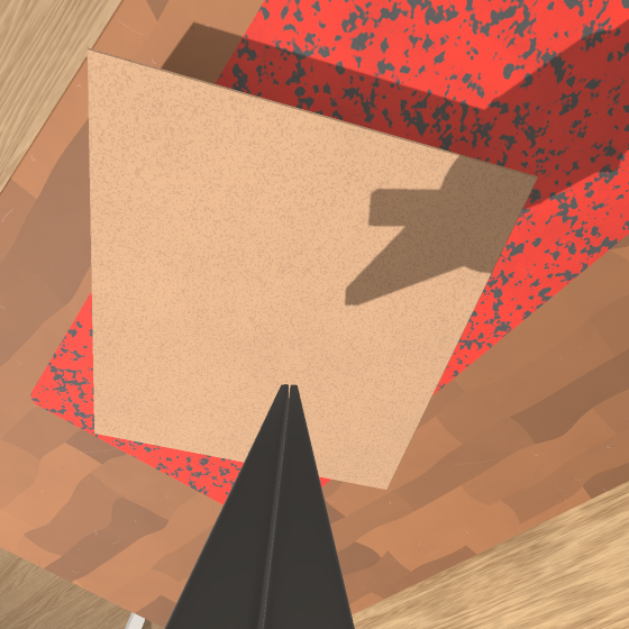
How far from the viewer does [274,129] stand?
0.495ft

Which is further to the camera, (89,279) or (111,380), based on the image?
(89,279)

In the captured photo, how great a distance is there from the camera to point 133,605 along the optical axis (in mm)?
418

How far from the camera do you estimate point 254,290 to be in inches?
7.16

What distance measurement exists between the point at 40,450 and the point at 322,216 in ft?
1.117

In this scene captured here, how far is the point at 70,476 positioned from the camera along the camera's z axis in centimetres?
32.8

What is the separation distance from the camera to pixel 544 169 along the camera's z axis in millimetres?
211

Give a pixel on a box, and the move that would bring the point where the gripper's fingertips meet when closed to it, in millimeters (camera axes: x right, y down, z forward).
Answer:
(276,269), offset (-9, -55, 36)

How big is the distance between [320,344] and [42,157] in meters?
0.207

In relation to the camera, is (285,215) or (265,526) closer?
(265,526)

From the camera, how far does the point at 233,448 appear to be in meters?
0.228

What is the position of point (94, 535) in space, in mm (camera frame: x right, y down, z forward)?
(-231, 232, 364)

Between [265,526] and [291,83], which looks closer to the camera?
[265,526]

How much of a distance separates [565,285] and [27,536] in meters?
0.557

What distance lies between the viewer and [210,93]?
146 millimetres

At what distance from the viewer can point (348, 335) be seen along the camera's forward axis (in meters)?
0.192

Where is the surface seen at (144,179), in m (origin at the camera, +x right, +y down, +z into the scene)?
(-0.079, -0.063, 0.160)

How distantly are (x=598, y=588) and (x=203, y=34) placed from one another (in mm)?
648
